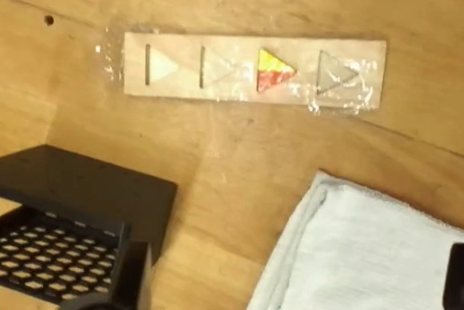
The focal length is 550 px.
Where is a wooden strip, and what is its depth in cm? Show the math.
Pixel: (209, 67)
Edges: (124, 63), (383, 76)
Size in the image = √((383 − 124)² + (76 − 63)²) = 259 px
Physical size ≈ 21.6 cm
Distance from the camera = focal length × physical size ÷ size in the image = 550 × 21.6 ÷ 259 = 45.9 cm
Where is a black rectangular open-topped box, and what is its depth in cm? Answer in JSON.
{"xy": [61, 250], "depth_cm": 48.5}
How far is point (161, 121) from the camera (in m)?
0.500
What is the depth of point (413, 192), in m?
0.470
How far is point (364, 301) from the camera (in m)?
0.499
